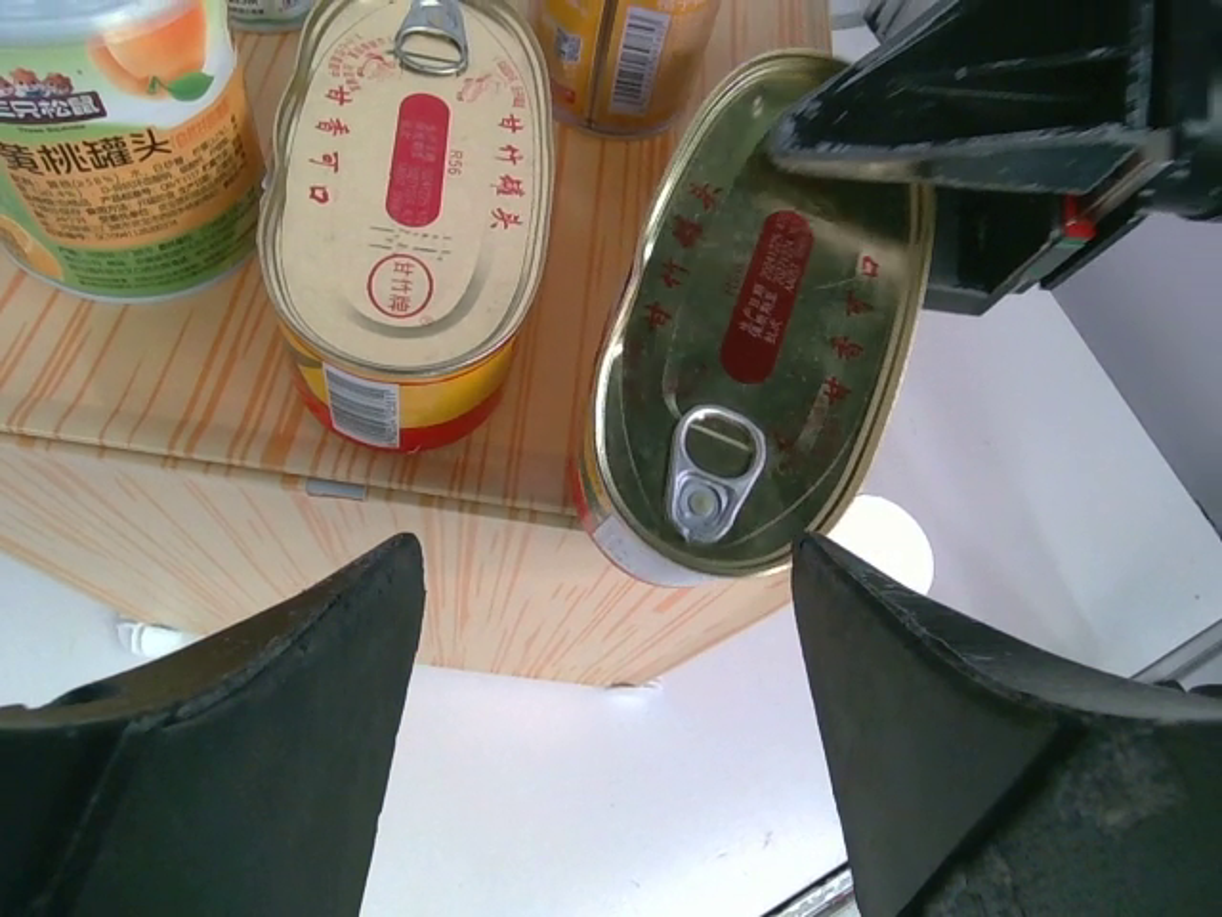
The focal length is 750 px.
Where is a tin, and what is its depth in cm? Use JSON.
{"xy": [753, 358], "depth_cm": 18.1}
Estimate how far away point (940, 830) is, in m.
0.082
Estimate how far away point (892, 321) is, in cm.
18.4
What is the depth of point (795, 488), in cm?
17.0
